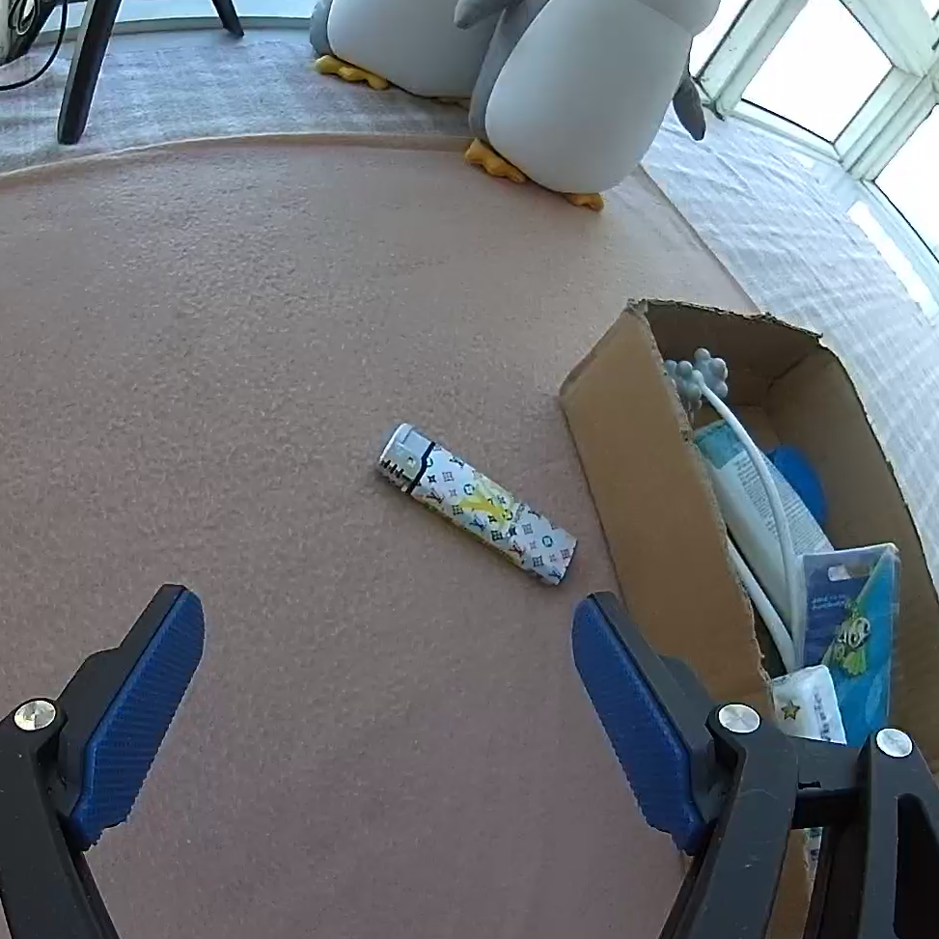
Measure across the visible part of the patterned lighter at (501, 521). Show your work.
Real size ≈ 8.1 cm
Edges: (386, 444), (567, 565)
Apparent size = √((567 − 386)² + (565 − 444)²) = 218 px
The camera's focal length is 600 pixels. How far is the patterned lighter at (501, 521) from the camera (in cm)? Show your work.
Distance = focal length × real size / apparent size = 600 × 8.1 / 218 = 22.3 cm
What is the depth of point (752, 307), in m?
0.379
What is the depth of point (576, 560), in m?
0.223
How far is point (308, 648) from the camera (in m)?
0.177
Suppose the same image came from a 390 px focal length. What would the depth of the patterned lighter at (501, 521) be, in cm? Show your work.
Distance = focal length × real size / apparent size = 390 × 8.1 / 218 = 14.5 cm
